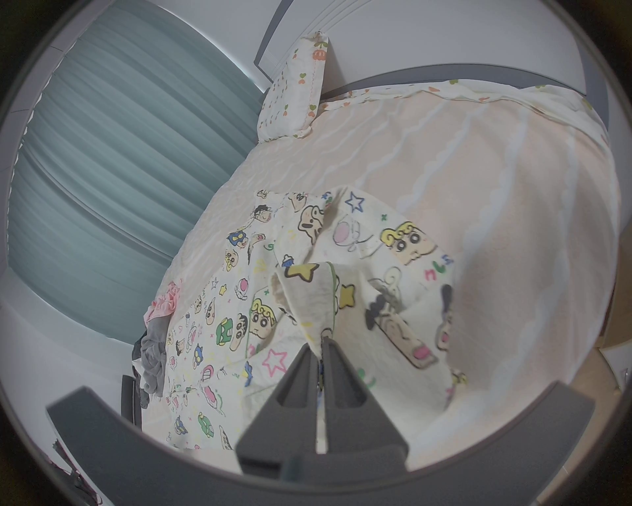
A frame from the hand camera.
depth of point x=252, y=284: 22.3 centimetres
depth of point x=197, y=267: 50.2 centimetres
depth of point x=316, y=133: 43.1 centimetres
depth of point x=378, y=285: 13.3 centimetres
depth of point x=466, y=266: 10.1 centimetres
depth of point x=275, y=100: 64.2 centimetres
